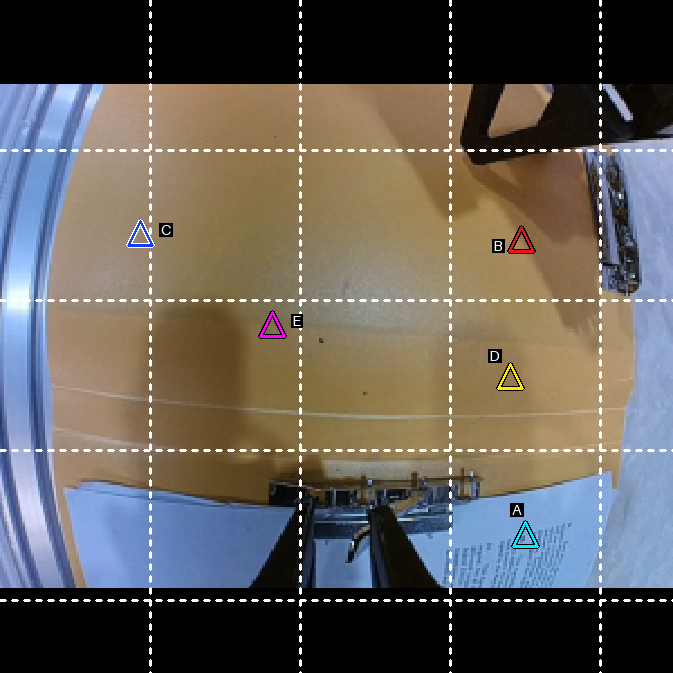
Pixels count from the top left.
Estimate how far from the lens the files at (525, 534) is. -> Its depth is about 15.3 cm.
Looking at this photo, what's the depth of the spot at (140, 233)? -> The camera is 13.4 cm from the spot at (140, 233).
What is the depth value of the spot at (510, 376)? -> Roughly 15.5 cm from the viewpoint.
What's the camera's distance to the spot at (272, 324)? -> Depth: 14.1 cm.
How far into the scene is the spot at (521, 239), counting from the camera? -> Its depth is about 15.8 cm.
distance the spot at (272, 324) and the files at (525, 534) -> Roughly 16.8 cm.
